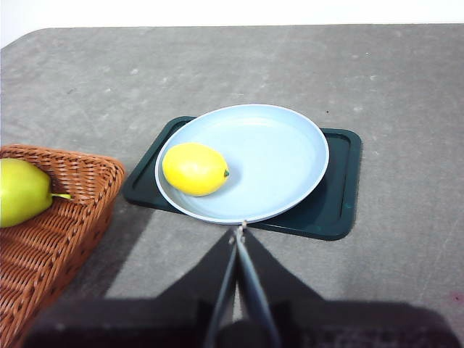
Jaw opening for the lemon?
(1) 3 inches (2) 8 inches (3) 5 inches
1
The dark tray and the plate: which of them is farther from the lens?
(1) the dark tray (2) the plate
2
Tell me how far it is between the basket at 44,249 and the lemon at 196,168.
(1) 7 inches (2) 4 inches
1
